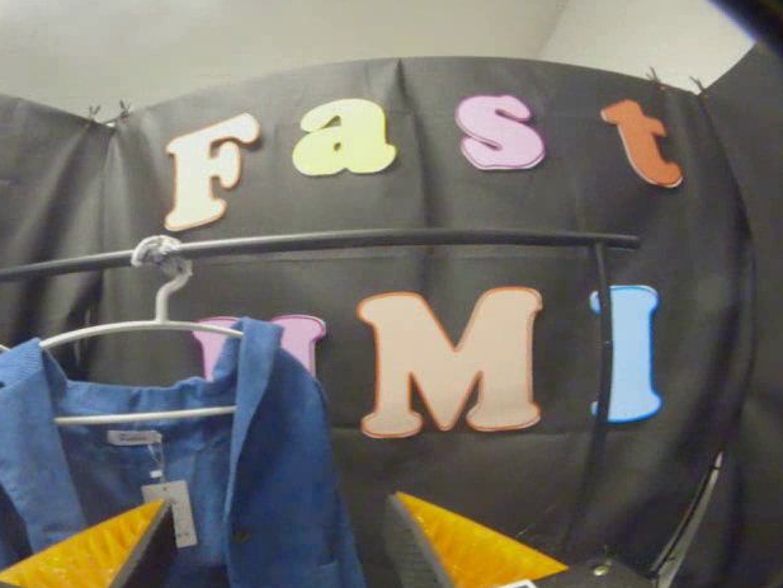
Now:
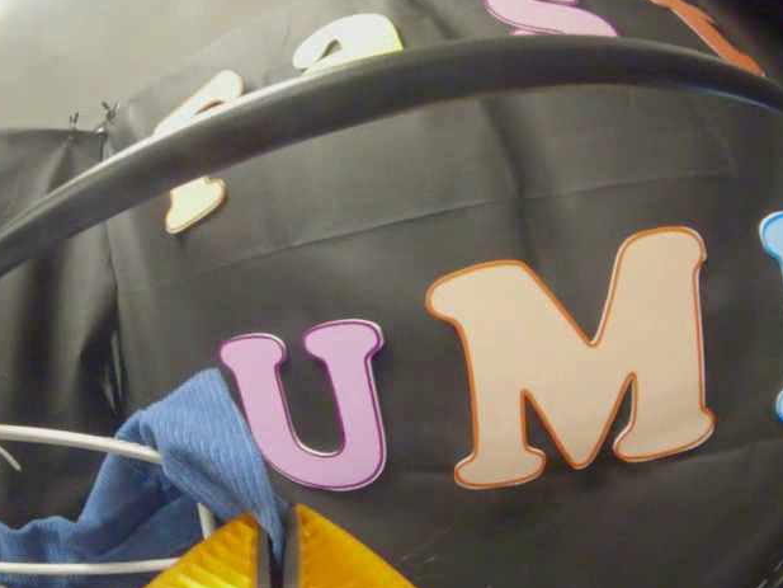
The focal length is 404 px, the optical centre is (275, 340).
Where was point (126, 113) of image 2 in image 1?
[141, 118]
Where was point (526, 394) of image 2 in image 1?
[411, 376]
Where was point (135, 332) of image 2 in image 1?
[114, 303]
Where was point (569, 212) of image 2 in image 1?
[459, 270]
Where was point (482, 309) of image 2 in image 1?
[392, 320]
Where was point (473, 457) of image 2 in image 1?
[375, 414]
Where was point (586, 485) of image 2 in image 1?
[452, 445]
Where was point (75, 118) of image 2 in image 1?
[95, 110]
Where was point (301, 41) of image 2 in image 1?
[312, 107]
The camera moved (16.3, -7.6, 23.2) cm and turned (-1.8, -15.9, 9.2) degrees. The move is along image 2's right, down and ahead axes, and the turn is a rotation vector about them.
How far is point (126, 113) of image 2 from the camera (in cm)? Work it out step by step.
In image 1: (141, 118)
Lens distortion: too large to triangulate
Depth ≈ 91.0 cm
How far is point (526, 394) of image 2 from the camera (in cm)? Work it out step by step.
In image 1: (411, 376)
Lens distortion: too large to triangulate
Depth ≈ 39.3 cm
